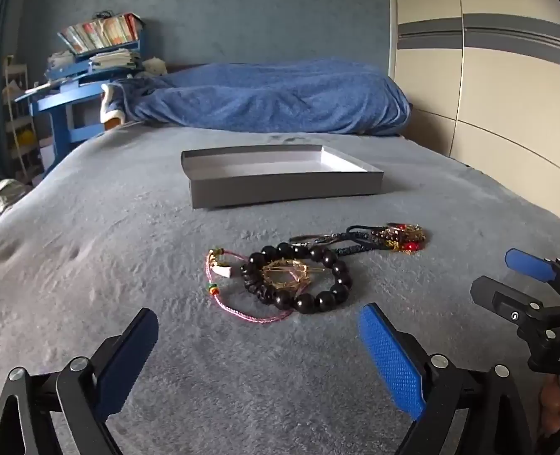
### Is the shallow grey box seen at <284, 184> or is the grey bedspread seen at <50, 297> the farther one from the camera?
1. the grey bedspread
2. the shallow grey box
2

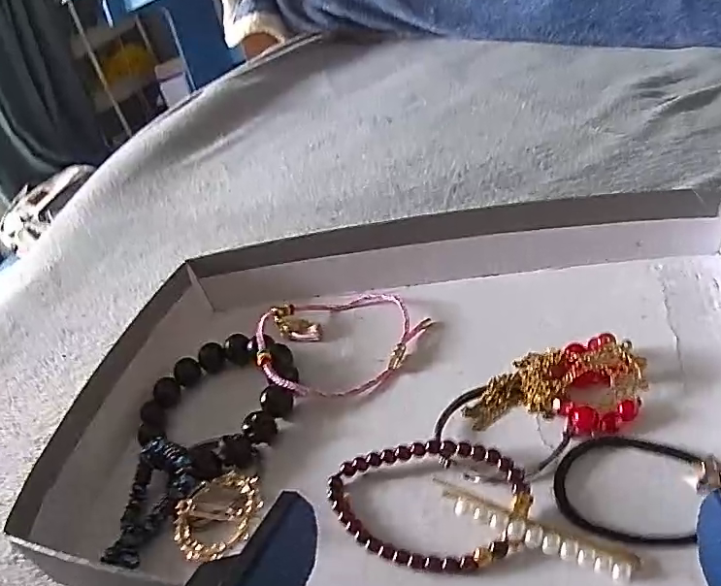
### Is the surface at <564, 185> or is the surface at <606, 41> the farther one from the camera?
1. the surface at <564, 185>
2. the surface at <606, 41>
2

